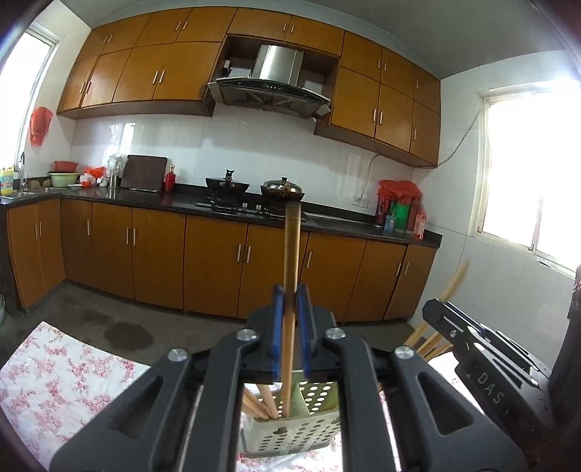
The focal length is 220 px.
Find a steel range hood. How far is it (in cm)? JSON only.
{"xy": [271, 89], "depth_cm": 124.9}
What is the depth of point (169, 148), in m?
1.607
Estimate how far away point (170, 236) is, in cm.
123.2
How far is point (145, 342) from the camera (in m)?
1.019
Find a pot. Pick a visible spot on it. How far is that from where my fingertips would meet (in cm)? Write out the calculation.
Where the fingertips would meet: at (288, 295), depth ~ 13.1 cm
Pot: at (279, 190), depth ~ 148.0 cm
Ahead = object depth - fingertip depth = 148.0 - 13.1 = 134.9 cm
Right of the fingertips ~ -6.6 cm
Down from the fingertips ~ -34.5 cm
Straight-line distance = sqrt(ahead**2 + right**2 + down**2) = sqrt(134.9**2 + (-6.6)**2 + (-34.5)**2) = 139.4 cm
